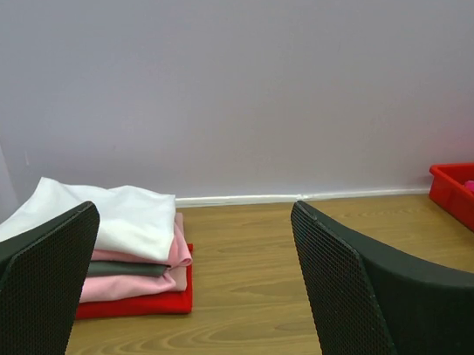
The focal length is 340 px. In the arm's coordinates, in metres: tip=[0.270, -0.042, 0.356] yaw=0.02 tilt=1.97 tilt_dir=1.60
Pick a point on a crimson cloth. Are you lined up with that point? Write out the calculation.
Crimson cloth: at (173, 302)
Spot straight below the gripper: below the image
Gap right in the image ≈ -0.034 m
Gap up in the image ≈ 0.224 m
Image right, in the arm's axes = (cos(yaw), sin(yaw)) = (cos(0.02), sin(0.02)) = (1.000, 0.020)
Image up, in the arm's axes = (-sin(yaw), cos(yaw)) = (-0.020, 1.000)
Move = gap right × image right + gap up × image up = -0.034 × (1.000, 0.020) + 0.224 × (-0.020, 1.000) = (-0.038, 0.223) m
New position = tip + move = (0.270, -0.042) + (-0.038, 0.223) = (0.232, 0.181) m
Length of the move = √((-0.038)² + 0.223²) = 0.226 m
Lined up (within 0.02 m)? 0.226 ≥ 0.02, so no
